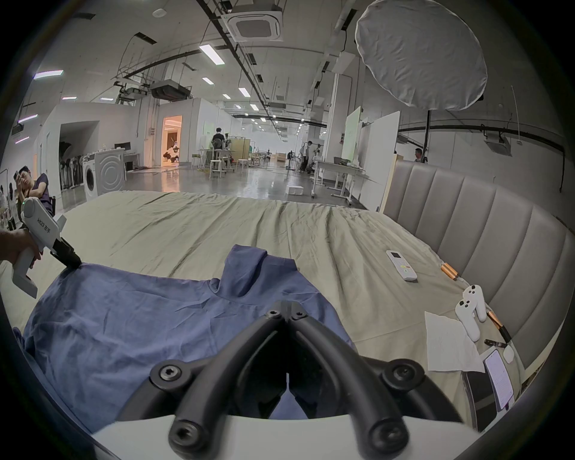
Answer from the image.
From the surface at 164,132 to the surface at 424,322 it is eight thousand six hundred eighty-two millimetres.
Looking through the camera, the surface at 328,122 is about five thousand forty-seven millimetres away.
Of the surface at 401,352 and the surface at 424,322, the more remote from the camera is the surface at 424,322.
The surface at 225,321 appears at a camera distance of two hundred twenty-one millimetres.
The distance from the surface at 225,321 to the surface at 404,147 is ten thousand eight millimetres.
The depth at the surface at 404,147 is six thousand seven hundred seventy-nine millimetres.
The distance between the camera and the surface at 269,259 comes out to three hundred forty-seven millimetres.
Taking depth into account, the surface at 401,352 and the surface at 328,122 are six thousand three hundred eighty-five millimetres apart.
